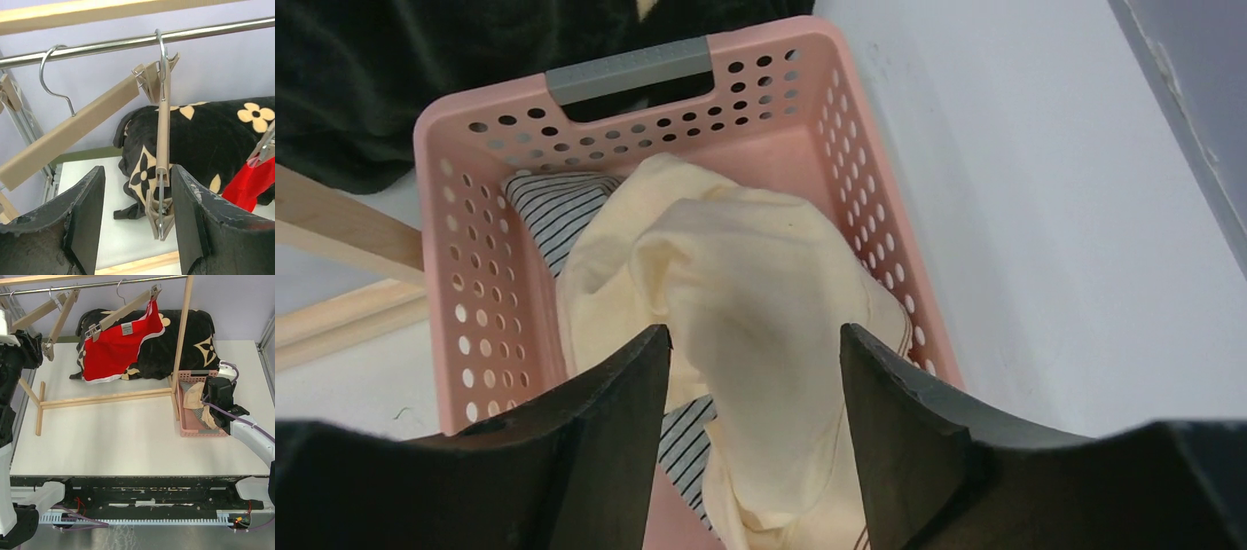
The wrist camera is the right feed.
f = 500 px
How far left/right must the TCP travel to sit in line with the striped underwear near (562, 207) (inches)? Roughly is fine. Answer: left 4 in
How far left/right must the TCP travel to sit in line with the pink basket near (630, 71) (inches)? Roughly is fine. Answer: left 2 in
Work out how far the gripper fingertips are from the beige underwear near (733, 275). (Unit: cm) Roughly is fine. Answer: about 3 cm
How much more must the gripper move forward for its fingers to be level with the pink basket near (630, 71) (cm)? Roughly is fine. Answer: about 14 cm
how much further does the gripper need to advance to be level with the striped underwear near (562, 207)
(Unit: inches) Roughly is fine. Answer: about 5 in
